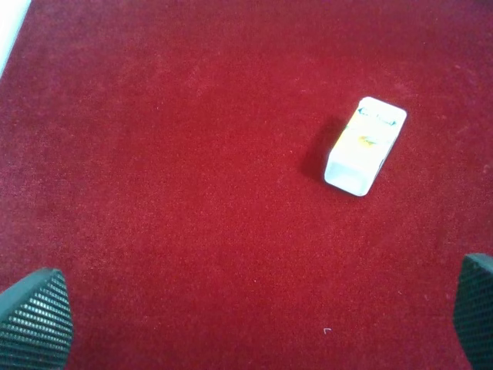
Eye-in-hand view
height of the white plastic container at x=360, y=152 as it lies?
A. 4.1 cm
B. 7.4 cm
A
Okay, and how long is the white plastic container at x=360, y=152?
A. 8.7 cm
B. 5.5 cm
A
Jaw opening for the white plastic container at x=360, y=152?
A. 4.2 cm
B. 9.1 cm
A
